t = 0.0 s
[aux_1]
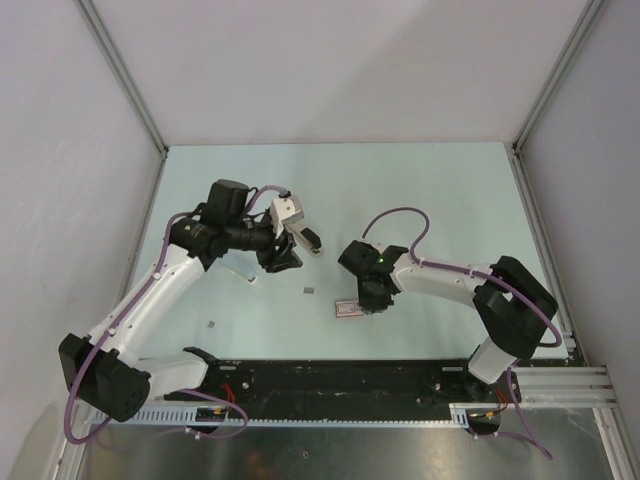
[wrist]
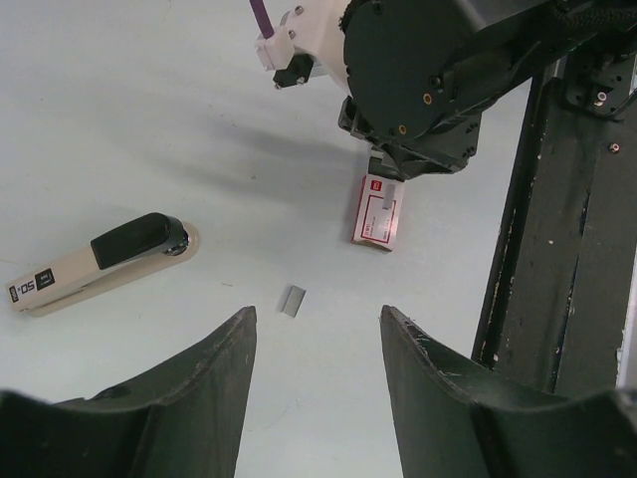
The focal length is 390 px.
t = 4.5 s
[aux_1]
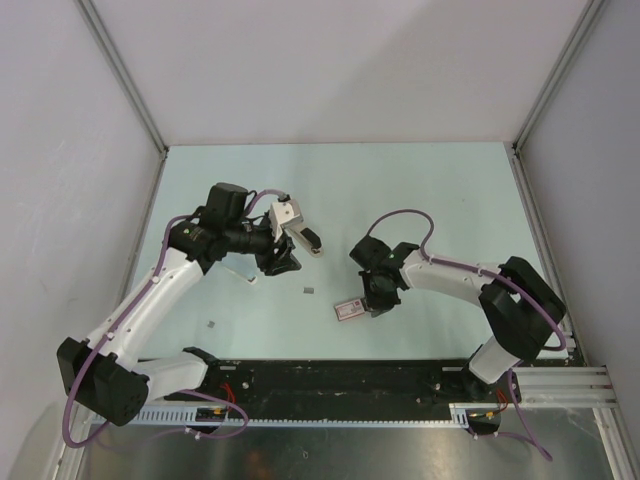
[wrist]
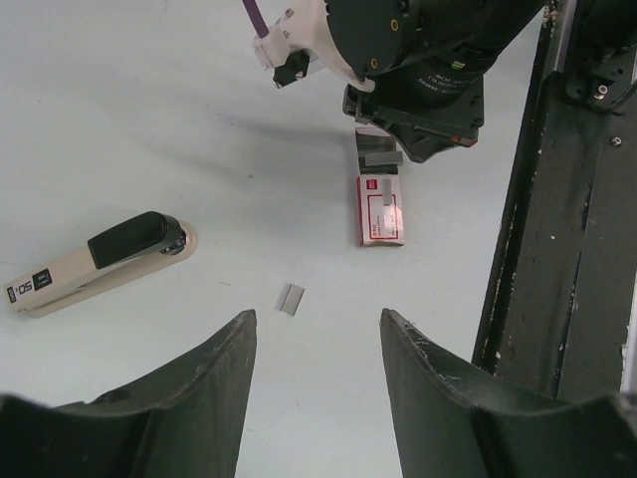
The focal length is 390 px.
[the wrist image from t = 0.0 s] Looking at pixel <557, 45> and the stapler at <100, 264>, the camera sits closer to pixel <557, 45>.
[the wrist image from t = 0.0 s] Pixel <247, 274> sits 34.4 cm from the camera.
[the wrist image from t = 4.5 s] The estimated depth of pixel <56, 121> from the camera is 35.7 cm.
